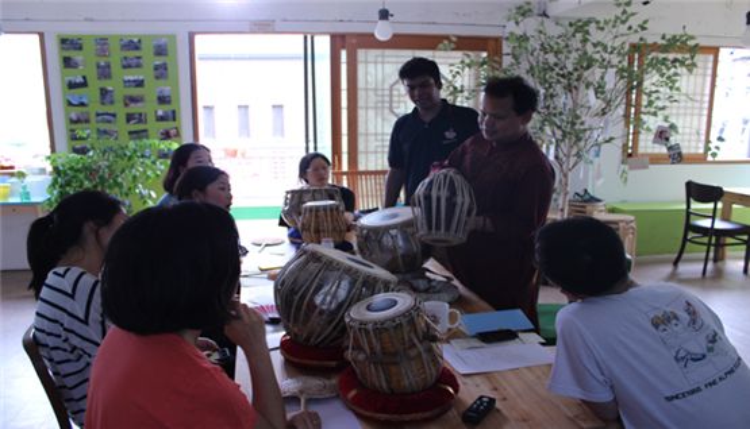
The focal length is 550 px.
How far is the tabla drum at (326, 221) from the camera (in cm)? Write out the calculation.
Edges: (299, 223), (348, 223)
Physical size across the line of sight ≈ 20.7 cm
Apparent size = 348 − 299 = 49 px
Distance = focal length × physical size ÷ apparent size = 550 × 20.7 ÷ 49 = 232.3 cm
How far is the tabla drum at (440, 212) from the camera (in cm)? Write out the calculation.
Edges: (444, 167), (444, 246)
Physical size across the line of sight ≈ 27.7 cm
Apparent size = 246 − 167 = 79 px
Distance = focal length × physical size ÷ apparent size = 550 × 27.7 ÷ 79 = 192.8 cm
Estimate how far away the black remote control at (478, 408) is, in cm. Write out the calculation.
Edges: (492, 396), (465, 424)
Physical size across the line of sight ≈ 8.2 cm
Apparent size = √((492 − 465)² + (424 − 396)²) = 39 px
Distance = focal length × physical size ÷ apparent size = 550 × 8.2 ÷ 39 = 115.6 cm
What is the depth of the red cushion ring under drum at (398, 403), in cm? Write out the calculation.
Edges: (339, 393), (458, 393)
Physical size across the line of sight ≈ 25.5 cm
Apparent size = 458 − 339 = 119 px
Distance = focal length × physical size ÷ apparent size = 550 × 25.5 ÷ 119 = 117.9 cm
